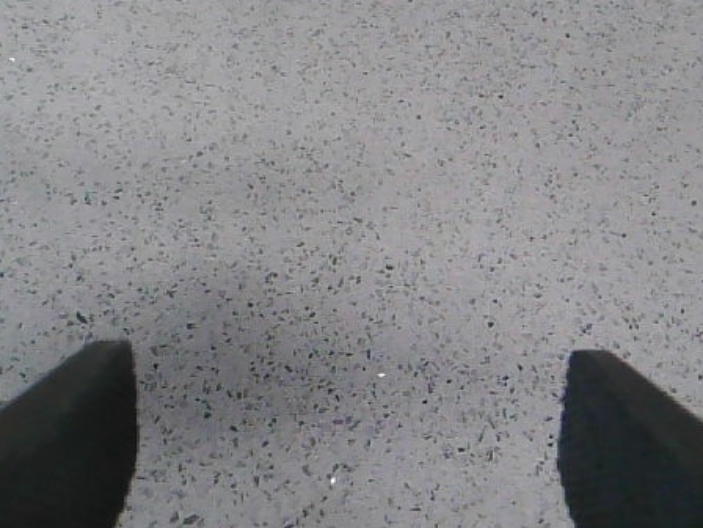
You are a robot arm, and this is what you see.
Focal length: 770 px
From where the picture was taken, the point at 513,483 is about 27.8cm away.
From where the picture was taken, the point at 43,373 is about 28.0cm away.
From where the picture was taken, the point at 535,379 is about 29.4cm away.
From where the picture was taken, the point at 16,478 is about 8.1cm away.
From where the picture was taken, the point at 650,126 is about 34.6cm away.
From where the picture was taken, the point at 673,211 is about 32.9cm away.
